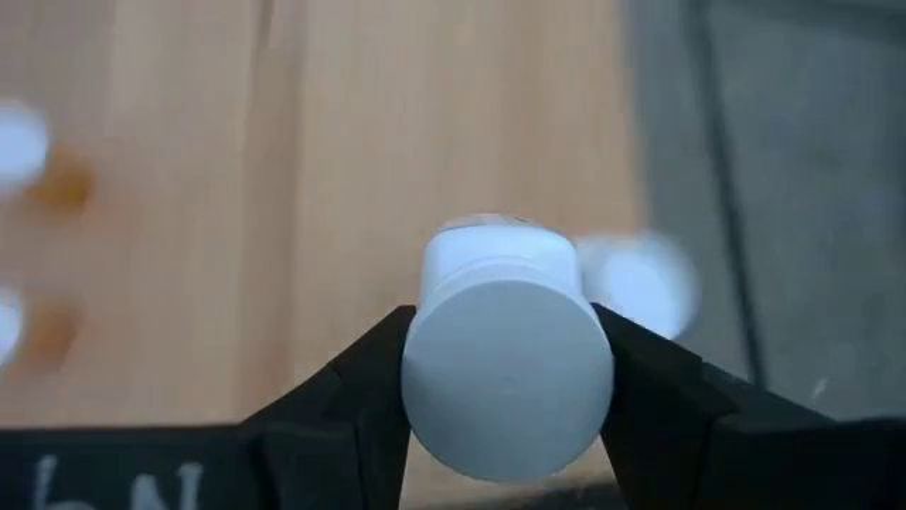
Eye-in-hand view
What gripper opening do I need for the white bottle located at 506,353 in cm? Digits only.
3.8

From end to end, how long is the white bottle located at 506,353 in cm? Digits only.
5.5

